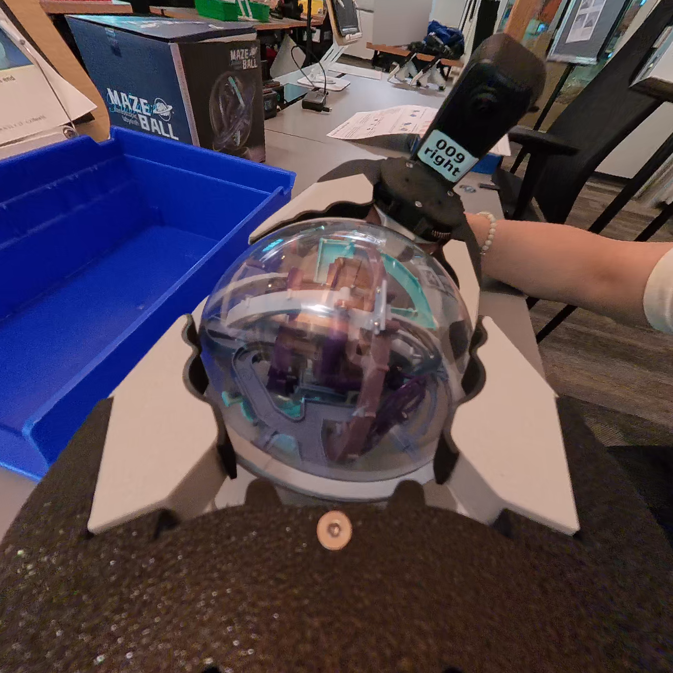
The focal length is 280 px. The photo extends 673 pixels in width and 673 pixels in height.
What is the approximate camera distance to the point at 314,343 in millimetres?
109

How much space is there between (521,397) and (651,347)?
2.11 metres

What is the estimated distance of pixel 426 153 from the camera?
0.22 meters

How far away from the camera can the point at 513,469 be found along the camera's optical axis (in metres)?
0.06

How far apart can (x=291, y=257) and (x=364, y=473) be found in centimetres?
9.9

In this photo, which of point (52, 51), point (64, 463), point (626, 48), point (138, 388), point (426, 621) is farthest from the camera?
point (626, 48)

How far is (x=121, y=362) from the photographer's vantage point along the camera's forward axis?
145 millimetres

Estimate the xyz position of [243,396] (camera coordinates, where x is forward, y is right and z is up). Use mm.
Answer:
(121, -40, -26)

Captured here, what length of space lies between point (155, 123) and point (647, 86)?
890 mm

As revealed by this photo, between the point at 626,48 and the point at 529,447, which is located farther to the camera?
the point at 626,48

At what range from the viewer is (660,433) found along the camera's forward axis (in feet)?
3.73

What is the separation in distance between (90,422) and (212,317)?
2.21 inches

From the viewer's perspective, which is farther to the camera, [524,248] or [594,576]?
[524,248]

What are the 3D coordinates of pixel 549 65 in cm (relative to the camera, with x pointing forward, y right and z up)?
(367.6, 276.8, 352.5)

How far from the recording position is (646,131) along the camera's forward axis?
2.78 m

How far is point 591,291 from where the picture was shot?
31.1 centimetres

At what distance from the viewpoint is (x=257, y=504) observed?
0.184 feet
